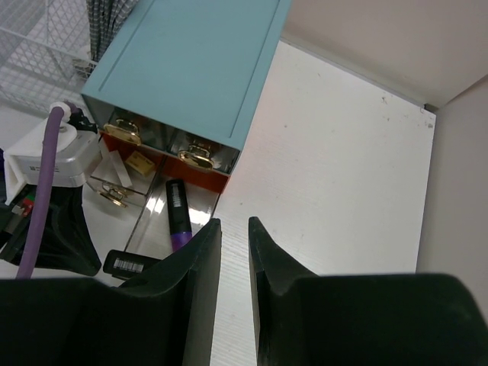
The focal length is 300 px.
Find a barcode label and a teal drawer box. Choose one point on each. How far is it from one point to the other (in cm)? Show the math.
Barcode label: at (123, 264), depth: about 30.4 cm
Teal drawer box: at (175, 85), depth: about 30.5 cm
Difference in the image plane: about 18.9 cm
Depth difference = 30.5 - 30.4 = 0.1 cm
Distance = sqrt(difference in the image plane^2 + depth difference^2) = sqrt(18.9^2 + 0.1^2) = 18.9 cm
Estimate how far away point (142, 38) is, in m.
0.316
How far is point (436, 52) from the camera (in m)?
0.500
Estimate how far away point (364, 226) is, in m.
0.461
